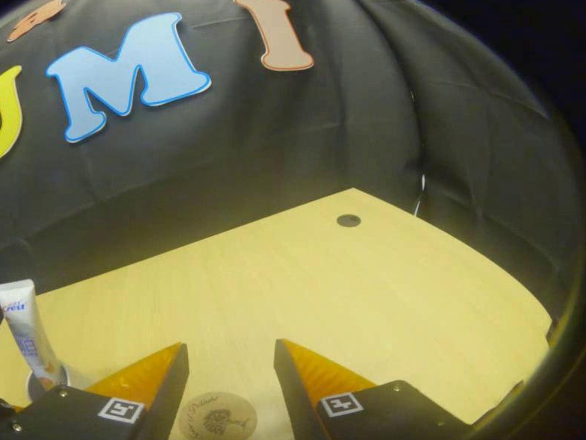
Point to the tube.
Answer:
(24, 329)

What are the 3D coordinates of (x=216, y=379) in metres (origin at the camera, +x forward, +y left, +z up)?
(0.221, 0.079, -0.219)

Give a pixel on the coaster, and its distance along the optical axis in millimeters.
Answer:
[218,418], 168 millimeters

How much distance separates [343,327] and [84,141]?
64.0cm

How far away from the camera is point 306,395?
7.9 cm

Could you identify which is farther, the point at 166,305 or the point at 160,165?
the point at 160,165

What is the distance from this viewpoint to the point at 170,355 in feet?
0.345

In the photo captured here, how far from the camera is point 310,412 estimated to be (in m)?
0.067

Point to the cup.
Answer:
(37, 386)

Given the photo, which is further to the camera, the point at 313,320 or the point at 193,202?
the point at 193,202

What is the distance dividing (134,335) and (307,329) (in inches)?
10.67

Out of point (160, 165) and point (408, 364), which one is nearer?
point (408, 364)

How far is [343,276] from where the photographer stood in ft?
1.271

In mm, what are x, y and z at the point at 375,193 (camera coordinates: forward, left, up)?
(709, -256, 95)

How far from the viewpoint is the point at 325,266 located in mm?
418

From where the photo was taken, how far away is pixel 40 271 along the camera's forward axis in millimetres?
370

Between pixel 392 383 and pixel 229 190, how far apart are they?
1.783 ft

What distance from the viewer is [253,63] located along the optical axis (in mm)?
444

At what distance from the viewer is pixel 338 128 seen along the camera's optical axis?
614 millimetres

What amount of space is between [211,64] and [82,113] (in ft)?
1.028
